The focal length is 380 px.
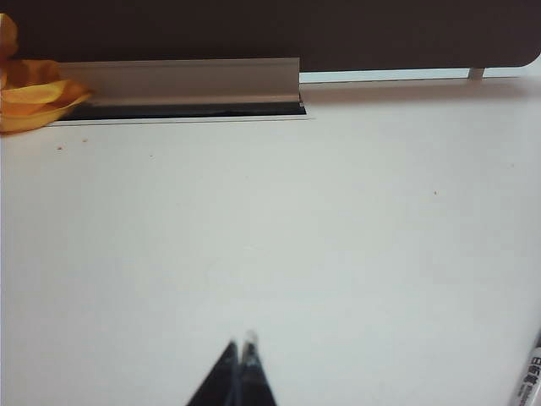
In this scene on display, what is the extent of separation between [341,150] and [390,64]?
272 millimetres

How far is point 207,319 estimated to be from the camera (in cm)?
25.8

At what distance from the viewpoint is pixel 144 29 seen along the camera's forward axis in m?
0.576

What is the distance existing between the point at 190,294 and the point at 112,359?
0.063 m

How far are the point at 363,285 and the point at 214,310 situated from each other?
0.355ft

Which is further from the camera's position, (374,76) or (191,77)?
(374,76)

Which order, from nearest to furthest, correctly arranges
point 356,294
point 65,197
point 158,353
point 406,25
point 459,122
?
point 158,353, point 356,294, point 65,197, point 459,122, point 406,25

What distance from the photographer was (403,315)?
0.259 m

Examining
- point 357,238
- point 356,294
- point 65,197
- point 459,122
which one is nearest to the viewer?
point 356,294

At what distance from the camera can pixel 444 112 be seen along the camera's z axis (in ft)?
1.801

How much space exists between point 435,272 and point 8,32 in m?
0.627

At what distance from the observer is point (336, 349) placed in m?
0.238

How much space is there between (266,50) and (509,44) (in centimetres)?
40.1

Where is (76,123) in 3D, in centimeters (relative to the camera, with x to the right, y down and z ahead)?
(-27.6, -11.0, 53.0)

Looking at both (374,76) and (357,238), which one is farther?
(374,76)

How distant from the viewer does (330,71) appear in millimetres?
636

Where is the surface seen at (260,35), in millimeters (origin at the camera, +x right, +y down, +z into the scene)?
(-26, -260, 596)

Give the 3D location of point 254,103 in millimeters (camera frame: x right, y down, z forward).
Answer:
(-36, -153, 586)

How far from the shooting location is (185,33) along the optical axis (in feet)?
1.920

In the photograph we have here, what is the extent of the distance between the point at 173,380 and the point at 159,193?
205 mm

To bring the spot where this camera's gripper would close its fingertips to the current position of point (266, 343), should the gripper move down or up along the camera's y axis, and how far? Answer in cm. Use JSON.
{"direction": "down", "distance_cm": 5.0}

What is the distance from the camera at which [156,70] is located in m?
0.582

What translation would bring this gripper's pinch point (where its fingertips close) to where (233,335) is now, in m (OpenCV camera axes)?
(-0.019, 0.047, 0.153)

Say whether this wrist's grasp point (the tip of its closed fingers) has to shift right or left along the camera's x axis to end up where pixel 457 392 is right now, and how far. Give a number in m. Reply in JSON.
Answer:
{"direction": "right", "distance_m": 0.110}

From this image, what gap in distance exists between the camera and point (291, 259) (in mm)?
304

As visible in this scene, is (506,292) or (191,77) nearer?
(506,292)

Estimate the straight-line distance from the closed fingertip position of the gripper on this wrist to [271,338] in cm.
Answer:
15.7
